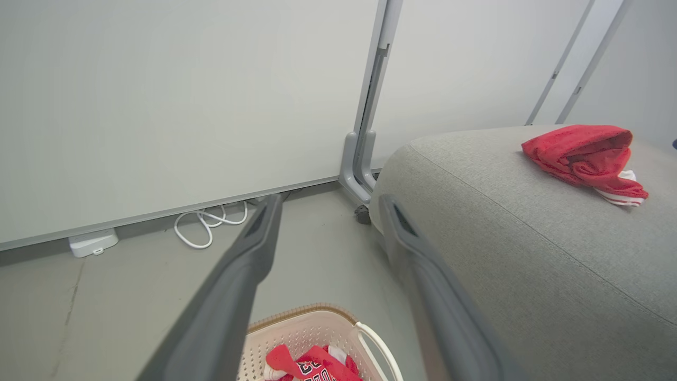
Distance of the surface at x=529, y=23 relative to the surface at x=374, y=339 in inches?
About 48.3 in.
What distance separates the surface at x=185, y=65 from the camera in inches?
About 19.8 in.
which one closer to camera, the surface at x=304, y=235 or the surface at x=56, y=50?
The surface at x=56, y=50.
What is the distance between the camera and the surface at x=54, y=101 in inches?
About 16.8 in.
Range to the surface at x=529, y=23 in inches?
About 37.4 in.
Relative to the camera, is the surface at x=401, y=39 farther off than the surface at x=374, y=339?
Yep.
